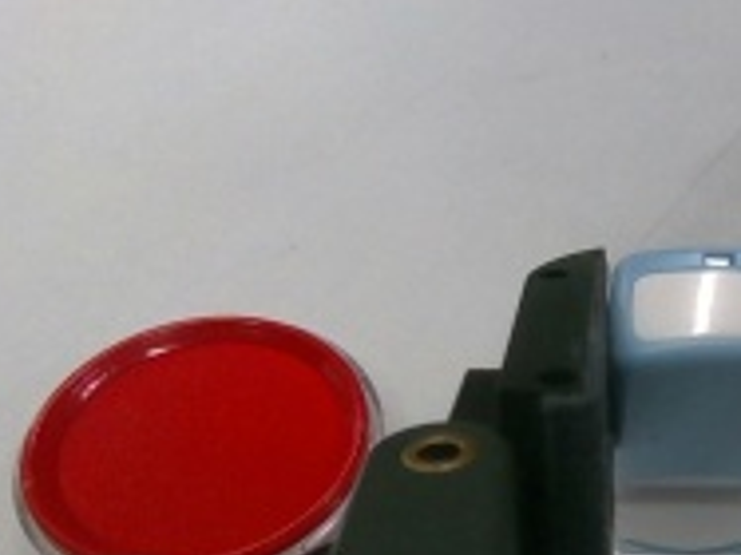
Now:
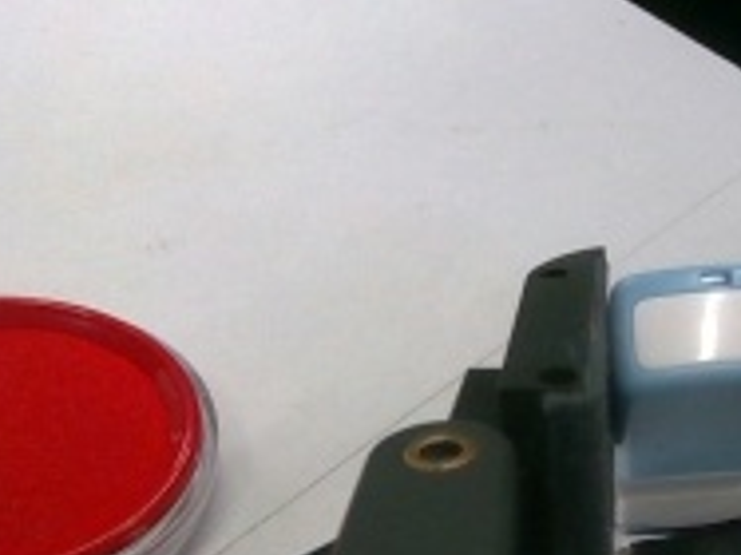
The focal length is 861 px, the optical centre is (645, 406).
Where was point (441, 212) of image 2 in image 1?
[526, 163]
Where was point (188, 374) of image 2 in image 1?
[348, 364]
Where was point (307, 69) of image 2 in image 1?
[375, 50]
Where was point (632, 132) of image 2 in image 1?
[688, 42]
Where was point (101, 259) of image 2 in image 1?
[247, 271]
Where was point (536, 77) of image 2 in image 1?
[586, 6]
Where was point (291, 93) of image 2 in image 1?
[366, 77]
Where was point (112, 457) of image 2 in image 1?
[306, 443]
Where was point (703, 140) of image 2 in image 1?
out of view
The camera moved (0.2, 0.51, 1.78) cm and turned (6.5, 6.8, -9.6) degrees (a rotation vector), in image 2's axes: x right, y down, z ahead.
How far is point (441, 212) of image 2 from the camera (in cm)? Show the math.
In image 1: (526, 163)
Lens distortion: small
With the camera's turn undone = (526, 163) rotated by (-6.5, -6.8, 9.6) degrees = (459, 237)
Parallax in y = 237 − 212 = 25 px
Pixels from centre = 237 − 406 = -169 px
Depth = (focal length × move down − pixels from centre × move ahead) ÷ parallax = (861 × 0.51 − (-169) × 1.78) ÷ 25 = (439.11 − (-300.82)) ÷ 25 = 739.93 ÷ 25 = 29.6 cm
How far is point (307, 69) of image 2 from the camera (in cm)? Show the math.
In image 1: (375, 50)
Lens distortion: small
With the camera's turn undone = (375, 50) rotated by (-6.5, -6.8, 9.6) degrees = (329, 100)
Parallax in y = 100 − 69 = 31 px
Pixels from centre = 100 − 406 = -306 px
Depth = (focal length × move down − pixels from centre × move ahead) ÷ parallax = (861 × 0.51 − (-306) × 1.78) ÷ 31 = (439.11 − (-544.68)) ÷ 31 = 983.79 ÷ 31 = 31.7 cm
